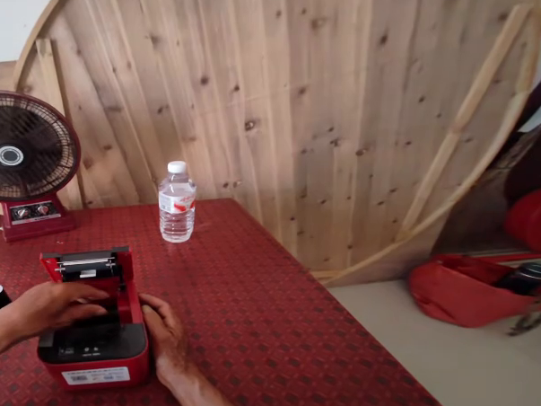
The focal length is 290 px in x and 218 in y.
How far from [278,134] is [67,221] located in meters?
0.722

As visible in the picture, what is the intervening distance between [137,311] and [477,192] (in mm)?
2065

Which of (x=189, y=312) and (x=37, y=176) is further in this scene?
(x=37, y=176)

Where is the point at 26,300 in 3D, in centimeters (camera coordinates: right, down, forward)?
(-22.1, 12.7, 21.0)

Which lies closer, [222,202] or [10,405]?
[10,405]

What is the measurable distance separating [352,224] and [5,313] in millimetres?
1336

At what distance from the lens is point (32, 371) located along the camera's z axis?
0.258 metres

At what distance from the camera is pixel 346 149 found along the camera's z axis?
1210 mm

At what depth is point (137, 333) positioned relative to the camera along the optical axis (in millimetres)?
278

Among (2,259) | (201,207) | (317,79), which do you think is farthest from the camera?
(317,79)

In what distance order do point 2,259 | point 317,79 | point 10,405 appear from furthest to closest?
point 317,79, point 2,259, point 10,405

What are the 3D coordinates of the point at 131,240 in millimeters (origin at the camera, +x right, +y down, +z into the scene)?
(-272, 102, 584)

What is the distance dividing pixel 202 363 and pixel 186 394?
7.9cm

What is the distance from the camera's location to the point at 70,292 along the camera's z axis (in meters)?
0.249

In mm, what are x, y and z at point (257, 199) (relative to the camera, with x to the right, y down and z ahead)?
(-39, -18, 1128)

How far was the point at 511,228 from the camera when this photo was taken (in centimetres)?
238.7

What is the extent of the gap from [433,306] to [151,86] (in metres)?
1.638

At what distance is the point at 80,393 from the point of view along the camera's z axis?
0.261 meters

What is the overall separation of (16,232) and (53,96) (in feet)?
1.578

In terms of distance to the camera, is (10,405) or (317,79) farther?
(317,79)

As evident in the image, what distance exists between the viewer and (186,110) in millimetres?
849

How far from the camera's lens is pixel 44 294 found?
0.738 ft

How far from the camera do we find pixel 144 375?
0.949 feet
